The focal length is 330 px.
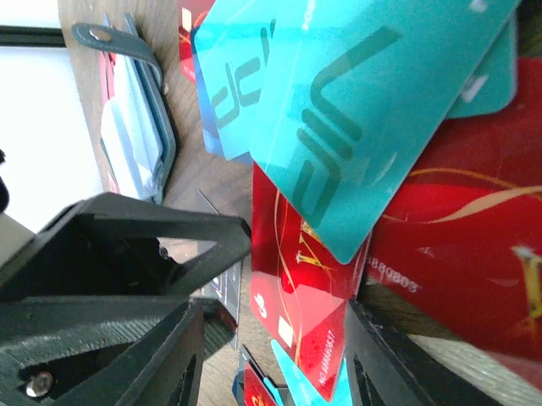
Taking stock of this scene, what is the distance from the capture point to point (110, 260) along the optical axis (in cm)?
15.8

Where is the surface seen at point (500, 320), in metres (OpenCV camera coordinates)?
(0.043, 0.022, 0.061)

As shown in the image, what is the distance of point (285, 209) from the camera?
4.38 inches

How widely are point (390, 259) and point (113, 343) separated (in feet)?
0.279

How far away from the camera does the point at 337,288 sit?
0.322ft

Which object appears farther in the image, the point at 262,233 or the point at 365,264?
the point at 262,233

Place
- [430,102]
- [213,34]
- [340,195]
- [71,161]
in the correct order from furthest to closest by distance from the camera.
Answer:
[71,161] > [213,34] > [340,195] > [430,102]

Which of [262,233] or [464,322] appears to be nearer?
[464,322]

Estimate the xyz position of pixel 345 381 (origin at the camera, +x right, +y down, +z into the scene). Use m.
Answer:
(0.025, 0.057, 0.105)

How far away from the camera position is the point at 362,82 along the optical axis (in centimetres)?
7.2

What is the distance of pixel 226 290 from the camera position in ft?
0.606

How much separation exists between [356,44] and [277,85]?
32 millimetres

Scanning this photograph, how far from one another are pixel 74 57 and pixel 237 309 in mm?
610

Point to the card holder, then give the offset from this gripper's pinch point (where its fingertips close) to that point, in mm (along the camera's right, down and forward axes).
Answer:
(140,118), offset (-87, -90, 123)

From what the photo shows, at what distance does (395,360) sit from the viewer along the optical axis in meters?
0.065

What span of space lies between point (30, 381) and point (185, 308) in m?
0.060

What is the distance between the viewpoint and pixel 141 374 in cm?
5.9

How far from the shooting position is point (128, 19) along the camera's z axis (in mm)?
214

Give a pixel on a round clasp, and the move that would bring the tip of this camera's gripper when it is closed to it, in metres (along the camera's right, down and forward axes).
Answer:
(100, 35), offset (-0.085, -0.118, 0.067)
